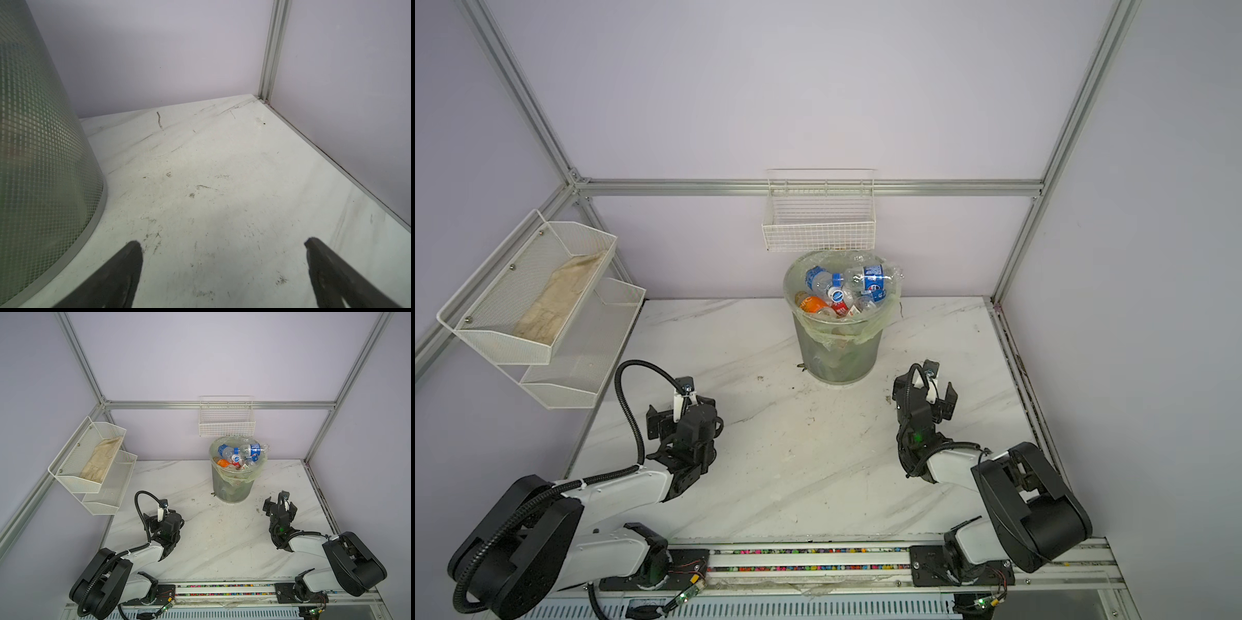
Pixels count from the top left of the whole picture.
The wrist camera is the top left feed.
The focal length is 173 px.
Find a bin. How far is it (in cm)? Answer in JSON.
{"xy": [31, 133], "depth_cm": 14.0}
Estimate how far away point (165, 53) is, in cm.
39.9
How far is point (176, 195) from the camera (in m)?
0.255
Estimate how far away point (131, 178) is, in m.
0.273
